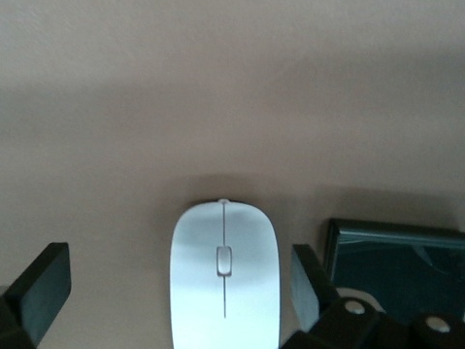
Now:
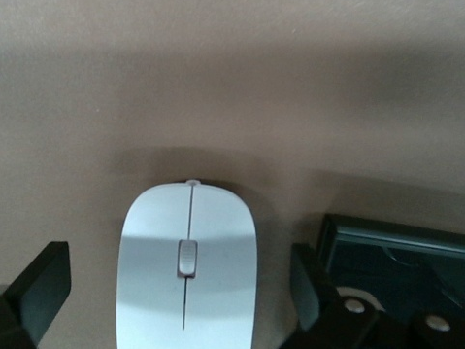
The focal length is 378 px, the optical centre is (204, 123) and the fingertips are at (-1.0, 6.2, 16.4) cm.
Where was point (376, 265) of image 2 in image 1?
[372, 257]
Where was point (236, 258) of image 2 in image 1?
[262, 258]
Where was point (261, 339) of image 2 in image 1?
[286, 325]
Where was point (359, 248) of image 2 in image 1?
[358, 244]
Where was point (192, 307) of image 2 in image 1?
[230, 299]
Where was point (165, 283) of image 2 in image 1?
[208, 281]
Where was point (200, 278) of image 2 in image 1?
[235, 276]
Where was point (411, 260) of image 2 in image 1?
[400, 251]
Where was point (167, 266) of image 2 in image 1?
[209, 268]
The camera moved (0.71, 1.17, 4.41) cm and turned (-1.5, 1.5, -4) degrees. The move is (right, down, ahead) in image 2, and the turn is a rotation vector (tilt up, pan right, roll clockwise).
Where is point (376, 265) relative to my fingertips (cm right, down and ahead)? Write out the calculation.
Same point in image 1: (372, 257)
Lens distortion: small
With the camera's turn undone = (372, 257) rotated by (1.5, -1.5, 4) degrees = (350, 255)
Disparity in x = 350 - 376 = -26 px
Pixels from centre = 350 - 204 = 146 px
Depth = (focal length * move right - pixels from centre * move ahead) / disparity = (378 * 0.71 - 146 * 4.41) / (-26) = (268.38 - 643.86) / (-26) = -375.48 / (-26) = 14.4 cm
Right of the camera = (x - centre x) * depth / focal length = (376 - 204) * 14.4 / 378 = 6.6 cm
Down from the camera = (y - centre y) * depth / focal length = (265 - 123) * 14.4 / 378 = 5.4 cm
Offset = (right, down, depth) - fingertips = (6.6, 5.4, 14.4) - (-1.0, 6.2, 16.4) = (7.6, -0.8, -2.0) cm
If I closed now, would that point be between the fingertips? no
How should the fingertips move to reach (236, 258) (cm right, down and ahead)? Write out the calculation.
Same point in image 1: (262, 258)
Lens distortion: small
With the camera's turn undone = (262, 258) rotated by (1.5, -1.5, 4) degrees = (242, 250)
Disparity in y = 250 - 258 = -8 px, too small to triangulate
Depth: about 14.6 cm
Right of the camera = (x - centre x) * depth / focal length = (236 - 204) * 14.6 / 378 = 1.2 cm
Down from the camera = (y - centre y) * depth / focal length = (258 - 123) * 14.6 / 378 = 5.2 cm
Offset = (right, down, depth) - fingertips = (1.2, 5.2, 14.6) - (-1.0, 6.2, 16.4) = (2.2, -1.0, -1.8) cm
If I closed now, would that point be between the fingertips? maybe
